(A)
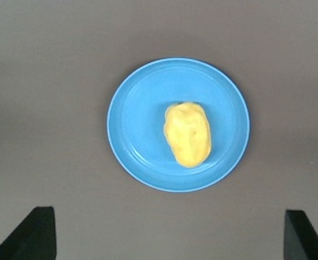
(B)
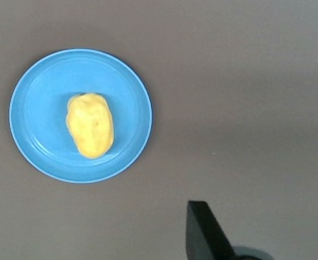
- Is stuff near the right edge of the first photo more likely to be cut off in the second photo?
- No
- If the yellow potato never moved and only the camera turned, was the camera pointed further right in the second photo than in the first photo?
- Yes
